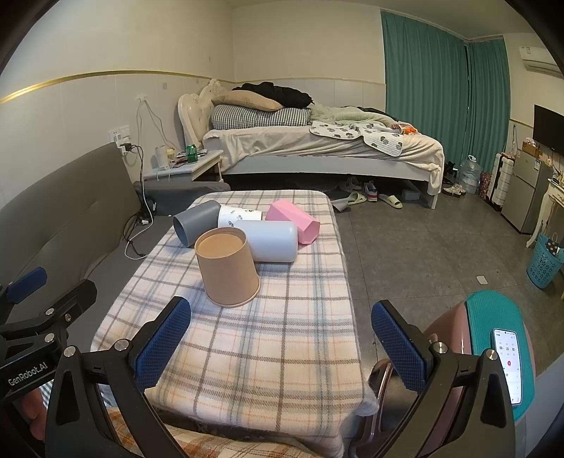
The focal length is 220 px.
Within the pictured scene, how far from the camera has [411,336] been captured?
6.9 cm

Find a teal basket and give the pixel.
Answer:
(545,262)

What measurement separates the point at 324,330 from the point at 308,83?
9.909 ft

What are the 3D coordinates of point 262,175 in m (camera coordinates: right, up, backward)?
(-0.182, 0.571, -1.985)

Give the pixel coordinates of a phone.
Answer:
[508,363]

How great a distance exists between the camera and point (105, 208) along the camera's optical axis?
72.8cm

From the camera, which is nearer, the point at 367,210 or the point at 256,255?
the point at 256,255

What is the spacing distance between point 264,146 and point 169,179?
0.74 meters

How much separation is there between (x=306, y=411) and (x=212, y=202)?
16.21 inches

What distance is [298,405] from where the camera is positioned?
176 mm

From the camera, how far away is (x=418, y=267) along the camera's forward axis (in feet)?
3.35

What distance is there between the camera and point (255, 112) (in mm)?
1573

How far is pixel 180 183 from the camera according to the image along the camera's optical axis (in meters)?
0.99

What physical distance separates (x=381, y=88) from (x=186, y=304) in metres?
3.30

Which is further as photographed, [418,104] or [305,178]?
[418,104]

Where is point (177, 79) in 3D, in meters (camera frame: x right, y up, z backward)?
(-0.844, 1.271, -1.265)

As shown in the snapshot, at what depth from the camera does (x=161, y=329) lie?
7.4 cm

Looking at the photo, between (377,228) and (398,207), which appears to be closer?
(377,228)

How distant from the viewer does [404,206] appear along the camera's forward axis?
161.0 cm
